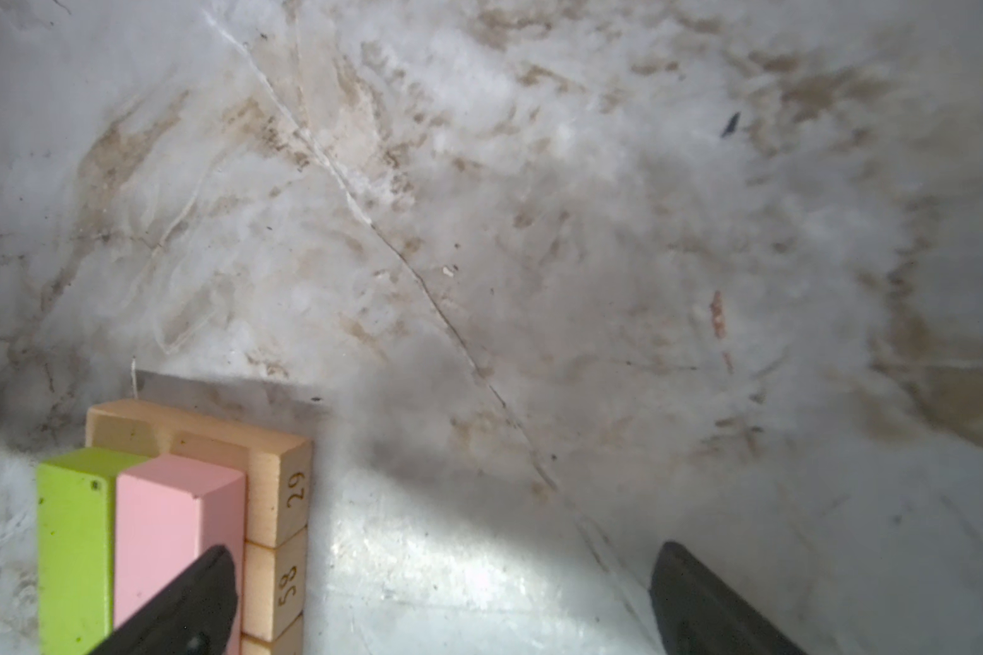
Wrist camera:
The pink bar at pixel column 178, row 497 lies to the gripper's left.
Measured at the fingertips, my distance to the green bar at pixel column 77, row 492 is 102 mm.
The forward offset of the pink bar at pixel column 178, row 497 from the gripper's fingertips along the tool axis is 14 mm.
